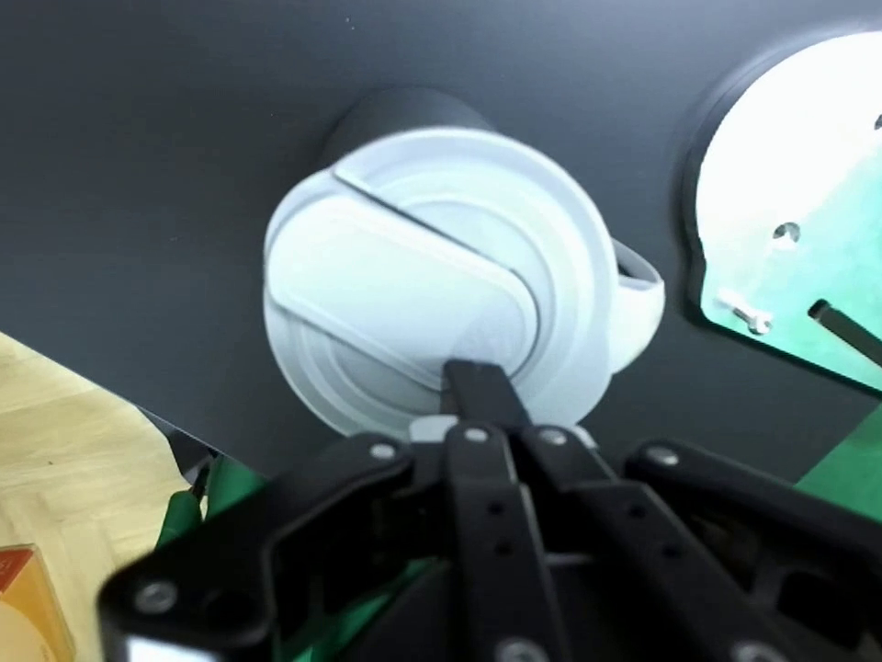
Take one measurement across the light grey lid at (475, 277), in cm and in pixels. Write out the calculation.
Physical size ≈ 8.6 cm
Edges: (264, 295), (616, 266)
Size in the image = √((616 − 264)² + (295 − 266)²) = 353 px
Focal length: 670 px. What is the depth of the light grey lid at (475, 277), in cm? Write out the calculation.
Distance = focal length × physical size ÷ size in the image = 670 × 8.6 ÷ 353 = 16.3 cm
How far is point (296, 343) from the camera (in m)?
0.176
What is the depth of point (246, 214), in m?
0.401
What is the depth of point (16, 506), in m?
1.400
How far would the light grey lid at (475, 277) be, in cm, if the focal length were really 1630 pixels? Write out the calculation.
Distance = focal length × physical size ÷ size in the image = 1630 × 8.6 ÷ 353 = 39.7 cm
